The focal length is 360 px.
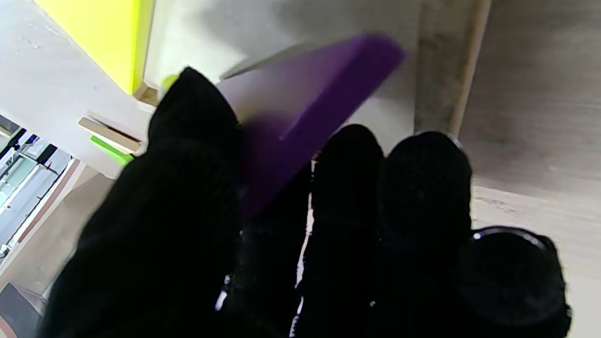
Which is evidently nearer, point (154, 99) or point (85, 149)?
point (154, 99)

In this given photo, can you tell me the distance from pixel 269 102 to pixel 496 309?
2.69 inches

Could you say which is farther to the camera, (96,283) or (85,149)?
(85,149)

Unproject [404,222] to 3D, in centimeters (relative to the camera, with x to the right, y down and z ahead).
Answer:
(2.0, 1.0, 6.9)

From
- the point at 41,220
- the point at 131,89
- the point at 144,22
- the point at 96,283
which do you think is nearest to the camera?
the point at 96,283

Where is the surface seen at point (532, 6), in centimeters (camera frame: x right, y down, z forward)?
(4.2, -2.9, 6.2)

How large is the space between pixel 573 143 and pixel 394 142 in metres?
0.049

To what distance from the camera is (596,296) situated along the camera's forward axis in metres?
0.151

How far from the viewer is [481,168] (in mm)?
112

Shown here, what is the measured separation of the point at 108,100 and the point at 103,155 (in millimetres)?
299

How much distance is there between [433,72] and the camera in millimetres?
82

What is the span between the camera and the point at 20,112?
52.9cm

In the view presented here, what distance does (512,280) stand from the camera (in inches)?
2.34

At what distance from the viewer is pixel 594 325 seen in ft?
0.597

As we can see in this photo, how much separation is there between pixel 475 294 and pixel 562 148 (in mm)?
52

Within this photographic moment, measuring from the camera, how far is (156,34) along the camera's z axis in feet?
0.441

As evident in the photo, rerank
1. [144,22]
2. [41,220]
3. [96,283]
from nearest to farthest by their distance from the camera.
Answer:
[96,283] < [144,22] < [41,220]

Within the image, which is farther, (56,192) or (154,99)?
(56,192)

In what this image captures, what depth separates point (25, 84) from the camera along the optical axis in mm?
344

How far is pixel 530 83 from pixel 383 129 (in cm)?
4.6

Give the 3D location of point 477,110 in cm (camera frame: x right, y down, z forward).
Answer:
(4.6, -1.5, 9.2)

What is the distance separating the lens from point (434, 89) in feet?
0.282
